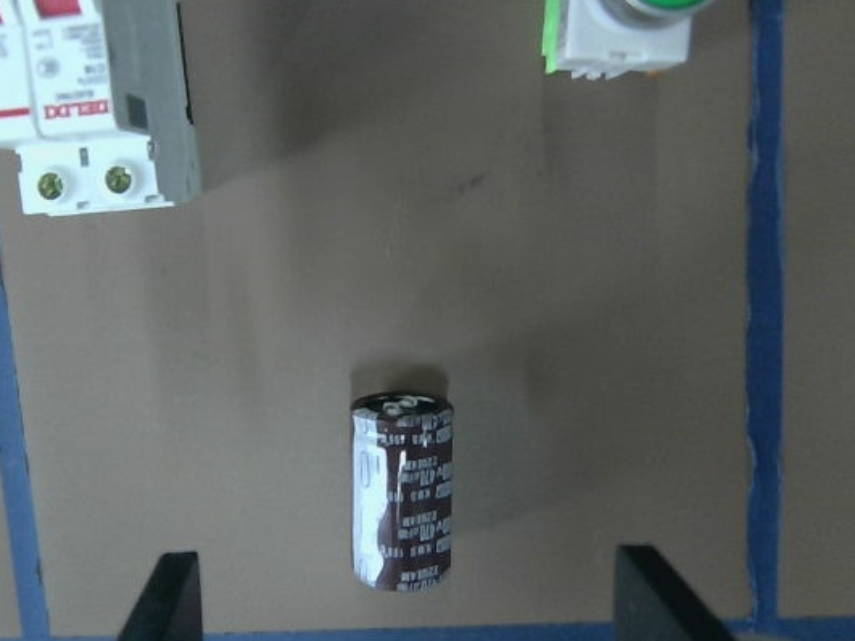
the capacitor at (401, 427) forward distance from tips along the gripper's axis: 1.8 inches
